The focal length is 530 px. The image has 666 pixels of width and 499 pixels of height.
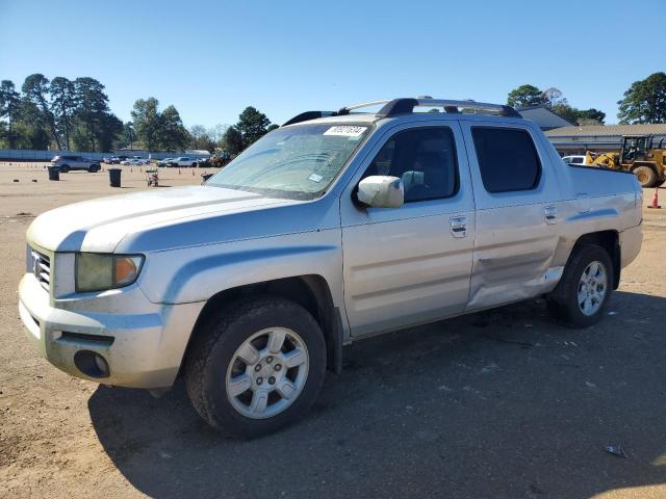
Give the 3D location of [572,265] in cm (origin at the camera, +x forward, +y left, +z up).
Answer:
(479, -218, -15)

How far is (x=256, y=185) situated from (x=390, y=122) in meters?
1.04

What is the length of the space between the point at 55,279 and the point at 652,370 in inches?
167

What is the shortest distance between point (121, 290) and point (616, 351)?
3.99 metres

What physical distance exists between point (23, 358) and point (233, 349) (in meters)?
2.34

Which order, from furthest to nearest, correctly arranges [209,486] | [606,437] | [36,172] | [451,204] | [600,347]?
[36,172], [600,347], [451,204], [606,437], [209,486]

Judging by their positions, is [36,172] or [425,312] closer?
[425,312]

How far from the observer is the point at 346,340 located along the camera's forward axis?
344 cm

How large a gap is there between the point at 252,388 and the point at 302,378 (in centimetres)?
31

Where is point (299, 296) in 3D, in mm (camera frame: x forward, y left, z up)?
(3414, 219, -307)

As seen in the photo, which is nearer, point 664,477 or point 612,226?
point 664,477

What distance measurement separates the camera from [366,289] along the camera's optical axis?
338 cm

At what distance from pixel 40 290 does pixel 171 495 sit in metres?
1.39

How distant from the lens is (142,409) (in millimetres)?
3428

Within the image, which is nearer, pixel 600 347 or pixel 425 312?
pixel 425 312

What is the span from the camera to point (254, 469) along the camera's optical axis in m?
2.76

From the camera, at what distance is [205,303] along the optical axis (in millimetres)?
2756

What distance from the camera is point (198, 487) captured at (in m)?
2.61

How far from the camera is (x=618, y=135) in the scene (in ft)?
187

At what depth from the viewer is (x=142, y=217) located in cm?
287

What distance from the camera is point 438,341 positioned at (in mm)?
4684

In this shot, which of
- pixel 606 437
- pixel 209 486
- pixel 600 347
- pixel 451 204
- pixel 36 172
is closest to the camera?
pixel 209 486

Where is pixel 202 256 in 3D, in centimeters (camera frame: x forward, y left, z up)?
(274, 68, -4)
